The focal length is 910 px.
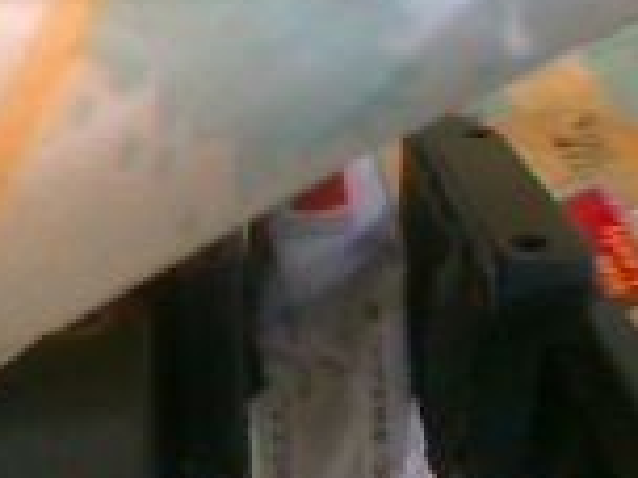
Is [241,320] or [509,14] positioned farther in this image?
[241,320]

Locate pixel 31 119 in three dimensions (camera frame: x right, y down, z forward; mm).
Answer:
(-21, -9, 64)

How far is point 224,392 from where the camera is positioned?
8.5cm

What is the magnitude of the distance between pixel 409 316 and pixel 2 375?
0.142 ft

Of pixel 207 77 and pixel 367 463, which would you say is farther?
pixel 367 463

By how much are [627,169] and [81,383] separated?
10.8 cm

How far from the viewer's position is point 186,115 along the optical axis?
6.6 centimetres

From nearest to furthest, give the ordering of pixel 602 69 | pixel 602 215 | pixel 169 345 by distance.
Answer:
pixel 169 345 → pixel 602 215 → pixel 602 69

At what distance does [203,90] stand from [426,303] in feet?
0.13

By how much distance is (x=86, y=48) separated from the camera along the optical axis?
63 mm

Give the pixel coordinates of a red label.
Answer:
[610,245]

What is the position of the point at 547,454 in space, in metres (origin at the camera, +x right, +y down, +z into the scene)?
(0.022, 0.021, 0.088)

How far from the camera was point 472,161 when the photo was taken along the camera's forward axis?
10.1cm

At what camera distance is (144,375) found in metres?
0.07

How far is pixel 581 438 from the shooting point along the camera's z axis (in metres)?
0.08

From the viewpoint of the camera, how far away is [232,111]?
66 millimetres

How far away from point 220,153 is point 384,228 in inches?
1.28

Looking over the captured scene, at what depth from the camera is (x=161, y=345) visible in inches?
3.32
